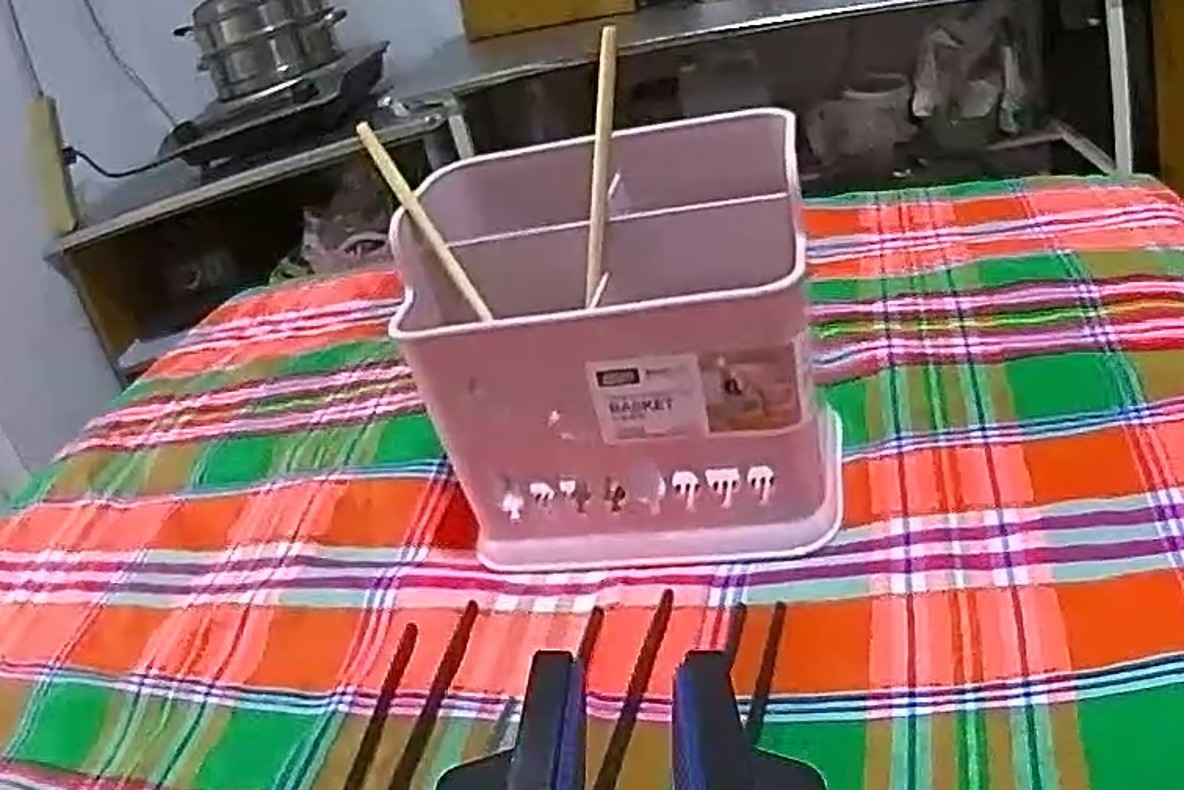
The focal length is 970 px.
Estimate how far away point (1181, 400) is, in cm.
35.7
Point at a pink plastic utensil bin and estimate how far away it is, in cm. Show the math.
Position in the image: (656, 425)
Opposite edges: (418, 384), (807, 327)
Size in the image = √((807 − 418)² + (384 − 327)²) = 393 px
True size ≈ 14.0 cm
Distance = focal length × true size / size in the image = 970 × 14.0 / 393 = 34.6 cm
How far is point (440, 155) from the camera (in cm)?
137.2
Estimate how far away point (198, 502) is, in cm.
48.4
